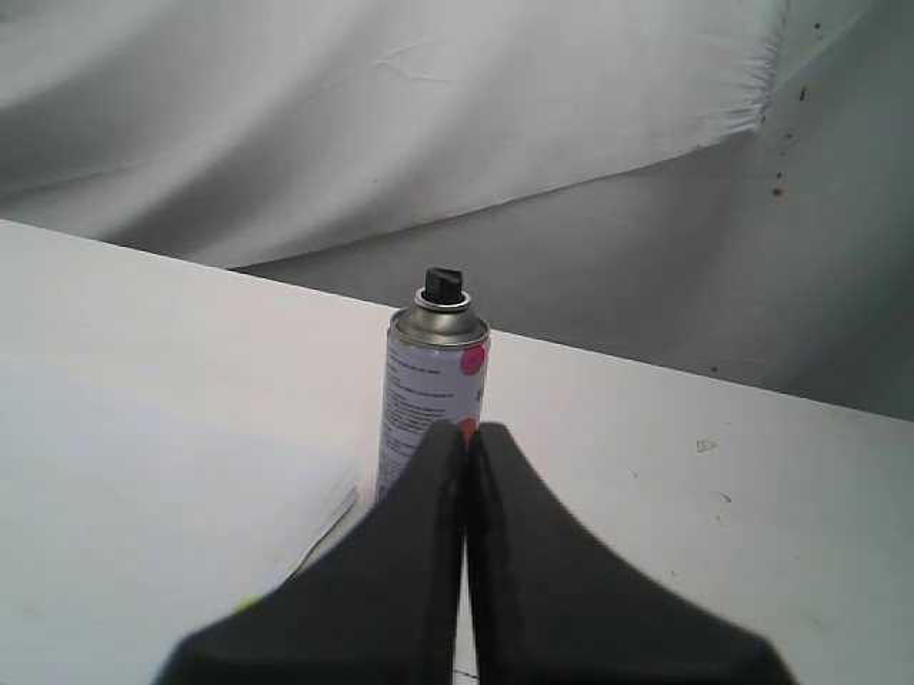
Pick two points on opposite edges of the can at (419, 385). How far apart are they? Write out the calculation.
Physical size ≈ 5.7 cm
Edges: (384, 383), (483, 390)
Apparent size = √((483 − 384)² + (390 − 383)²) = 99 px
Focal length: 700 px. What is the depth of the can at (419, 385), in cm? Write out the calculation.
Distance = focal length × physical size ÷ apparent size = 700 × 5.7 ÷ 99 = 40.3 cm
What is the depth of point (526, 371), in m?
0.656
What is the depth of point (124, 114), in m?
1.074
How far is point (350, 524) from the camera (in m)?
0.429
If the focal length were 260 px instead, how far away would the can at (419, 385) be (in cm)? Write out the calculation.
Distance = focal length × physical size ÷ apparent size = 260 × 5.7 ÷ 99 = 15.0 cm
